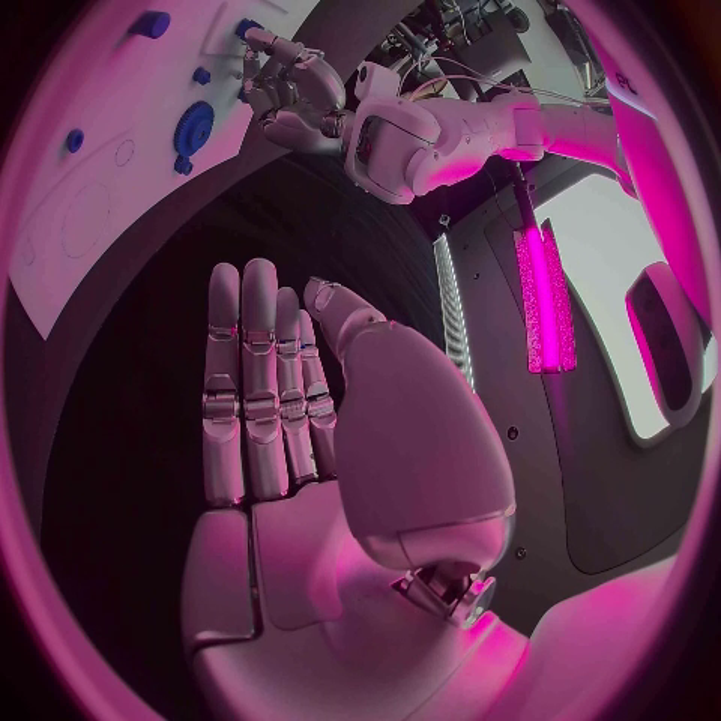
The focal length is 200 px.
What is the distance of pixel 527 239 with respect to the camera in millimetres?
444

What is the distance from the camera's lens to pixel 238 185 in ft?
1.159

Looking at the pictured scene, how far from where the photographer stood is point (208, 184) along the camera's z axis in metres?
0.252

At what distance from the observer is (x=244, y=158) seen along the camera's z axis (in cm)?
30.5
